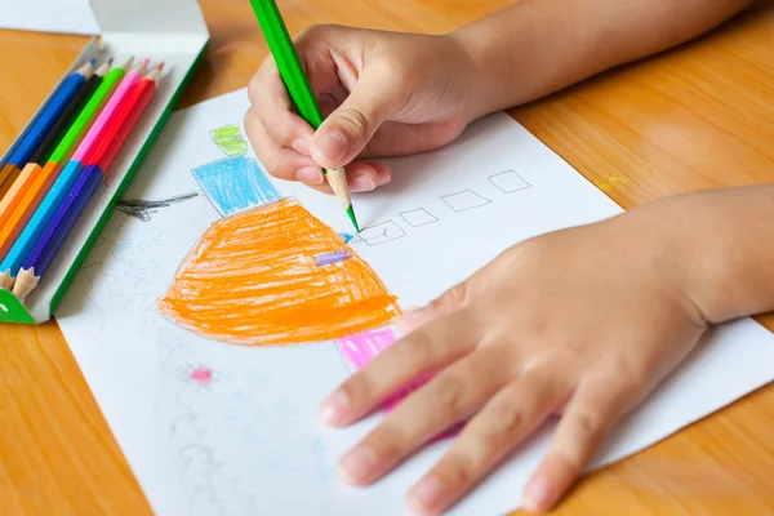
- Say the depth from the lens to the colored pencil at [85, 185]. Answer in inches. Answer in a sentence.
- The depth of the colored pencil at [85, 185] is 21.7 in.
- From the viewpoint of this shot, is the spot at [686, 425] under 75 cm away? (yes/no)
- yes
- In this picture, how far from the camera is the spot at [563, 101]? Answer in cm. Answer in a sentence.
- In camera coordinates, the spot at [563, 101] has a depth of 58.8 cm.
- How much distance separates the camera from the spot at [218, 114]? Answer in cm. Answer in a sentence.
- The spot at [218, 114] is at a depth of 61.2 cm.
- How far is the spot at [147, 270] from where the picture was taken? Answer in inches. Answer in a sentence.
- Along the camera's viewing axis, the spot at [147, 270] is 20.7 in out.
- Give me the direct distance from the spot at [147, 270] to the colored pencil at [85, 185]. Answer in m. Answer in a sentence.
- The 3D distance between the spot at [147, 270] and the colored pencil at [85, 185] comes to 0.053 m.
